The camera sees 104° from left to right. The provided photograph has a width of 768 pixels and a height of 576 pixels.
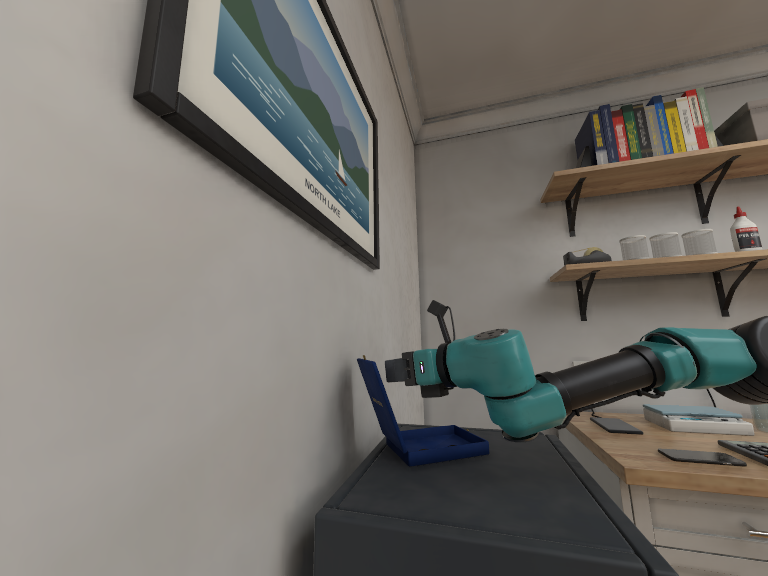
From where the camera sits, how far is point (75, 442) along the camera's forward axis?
19.1cm

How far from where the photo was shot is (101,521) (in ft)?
0.661

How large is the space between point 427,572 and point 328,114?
0.709 metres

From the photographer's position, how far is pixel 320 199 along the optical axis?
52.2 cm

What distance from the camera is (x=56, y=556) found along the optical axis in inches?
7.06

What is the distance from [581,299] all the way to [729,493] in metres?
0.811

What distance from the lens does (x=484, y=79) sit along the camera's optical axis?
1.413 metres

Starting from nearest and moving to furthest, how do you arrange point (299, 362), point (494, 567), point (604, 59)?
point (494, 567) → point (299, 362) → point (604, 59)

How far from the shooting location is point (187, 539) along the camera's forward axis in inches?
10.20

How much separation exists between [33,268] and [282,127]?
0.333 meters

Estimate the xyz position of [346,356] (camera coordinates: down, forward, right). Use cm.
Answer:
(14.1, 61.2, -7.7)

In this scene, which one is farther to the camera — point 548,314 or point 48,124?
point 548,314

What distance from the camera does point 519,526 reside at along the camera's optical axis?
0.332m

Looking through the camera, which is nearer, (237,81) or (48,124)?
(48,124)

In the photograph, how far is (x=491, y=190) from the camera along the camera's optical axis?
1.565 m

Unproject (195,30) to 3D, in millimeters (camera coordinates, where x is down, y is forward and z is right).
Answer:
(-250, 289, -183)

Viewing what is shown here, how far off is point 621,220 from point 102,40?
1.747 m

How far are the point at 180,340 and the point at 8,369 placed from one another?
0.103 metres

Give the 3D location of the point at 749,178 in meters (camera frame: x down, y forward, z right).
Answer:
(-0.466, 1.267, 1.556)

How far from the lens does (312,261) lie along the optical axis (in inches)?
19.76

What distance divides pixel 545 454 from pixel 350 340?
0.420 m

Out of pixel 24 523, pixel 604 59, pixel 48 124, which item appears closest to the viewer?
pixel 24 523

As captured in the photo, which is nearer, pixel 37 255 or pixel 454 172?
pixel 37 255
